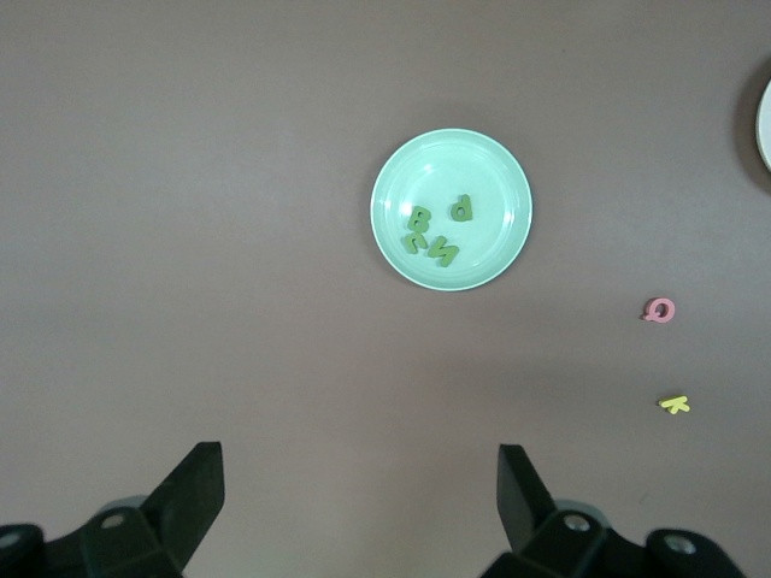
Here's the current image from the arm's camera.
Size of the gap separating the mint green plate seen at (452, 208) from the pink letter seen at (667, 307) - 18.4 cm
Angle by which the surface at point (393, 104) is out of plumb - 90 degrees
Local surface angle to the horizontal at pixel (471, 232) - 2 degrees
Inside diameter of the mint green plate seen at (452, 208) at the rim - 18.8 cm
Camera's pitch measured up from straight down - 7 degrees
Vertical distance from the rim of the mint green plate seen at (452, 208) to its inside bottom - 2.0 cm
